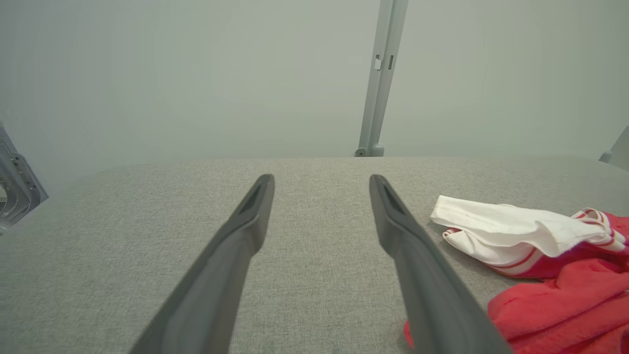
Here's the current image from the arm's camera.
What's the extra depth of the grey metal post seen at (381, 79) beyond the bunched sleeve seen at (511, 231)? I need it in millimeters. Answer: That's about 441 mm.
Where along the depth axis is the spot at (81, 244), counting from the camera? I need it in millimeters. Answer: About 233 mm from the camera.
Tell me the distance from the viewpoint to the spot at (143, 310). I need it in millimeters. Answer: It's roughly 179 mm from the lens.
